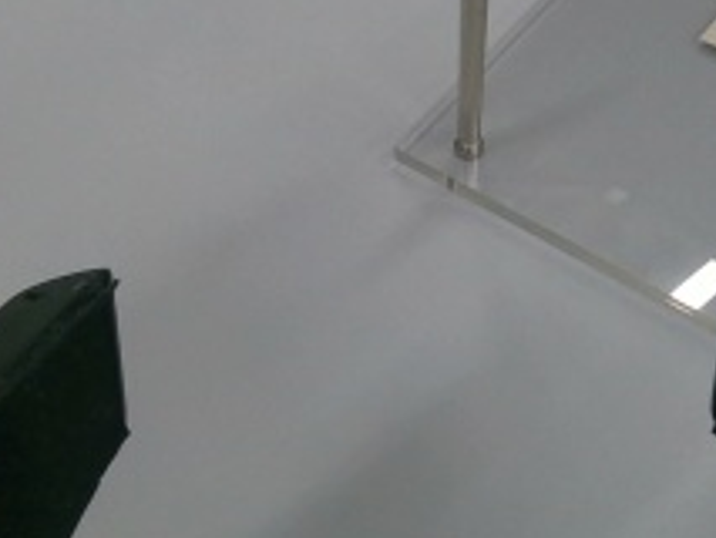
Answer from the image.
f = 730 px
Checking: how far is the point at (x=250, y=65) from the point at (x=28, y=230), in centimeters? 8.3 centimeters
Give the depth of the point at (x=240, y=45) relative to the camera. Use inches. 9.1 inches
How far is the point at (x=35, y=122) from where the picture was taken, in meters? 0.222 meters
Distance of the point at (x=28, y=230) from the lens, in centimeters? 19.9 centimeters
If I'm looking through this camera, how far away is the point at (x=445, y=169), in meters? 0.195 meters
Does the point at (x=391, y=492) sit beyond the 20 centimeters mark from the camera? no
